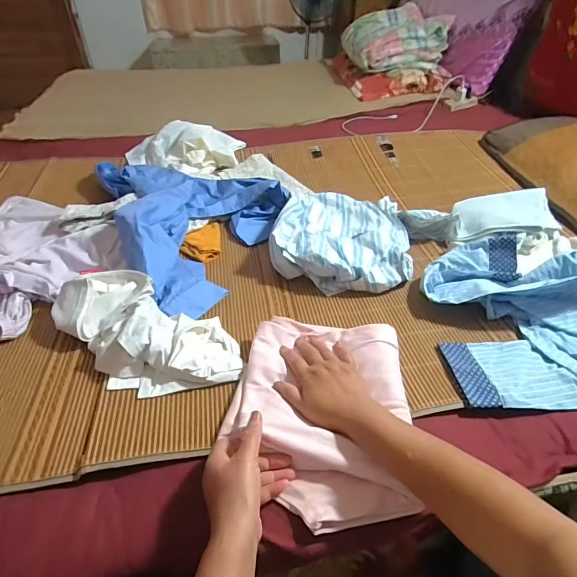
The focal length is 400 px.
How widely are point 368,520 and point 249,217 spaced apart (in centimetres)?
68.8

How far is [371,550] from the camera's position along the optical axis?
52.9 centimetres

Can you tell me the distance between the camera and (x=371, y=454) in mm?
456

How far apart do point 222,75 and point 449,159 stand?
4.891 ft

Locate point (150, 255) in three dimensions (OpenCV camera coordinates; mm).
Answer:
(-256, -60, 735)

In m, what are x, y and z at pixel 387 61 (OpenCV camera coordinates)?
(0.423, -0.973, 1.705)

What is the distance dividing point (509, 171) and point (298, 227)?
720 mm

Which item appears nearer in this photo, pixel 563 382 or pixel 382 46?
pixel 563 382

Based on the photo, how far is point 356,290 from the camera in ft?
2.451

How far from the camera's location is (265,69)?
7.214 feet

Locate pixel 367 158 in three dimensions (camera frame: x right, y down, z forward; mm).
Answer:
(244, -401, 1228)

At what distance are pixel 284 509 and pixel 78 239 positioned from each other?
0.657 metres

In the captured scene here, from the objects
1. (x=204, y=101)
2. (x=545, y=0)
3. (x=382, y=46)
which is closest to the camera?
(x=545, y=0)

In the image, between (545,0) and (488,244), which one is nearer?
(488,244)

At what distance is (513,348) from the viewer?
0.638 m

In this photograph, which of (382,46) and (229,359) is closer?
(229,359)

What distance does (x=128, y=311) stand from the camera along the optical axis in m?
0.636

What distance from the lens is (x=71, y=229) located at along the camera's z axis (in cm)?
87.2

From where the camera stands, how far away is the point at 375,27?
5.935ft

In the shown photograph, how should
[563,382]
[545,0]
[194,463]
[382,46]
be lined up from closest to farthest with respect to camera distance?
[194,463] → [563,382] → [545,0] → [382,46]

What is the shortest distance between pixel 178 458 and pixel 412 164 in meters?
1.042

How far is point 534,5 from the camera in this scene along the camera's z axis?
1455mm

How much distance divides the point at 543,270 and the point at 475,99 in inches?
46.74
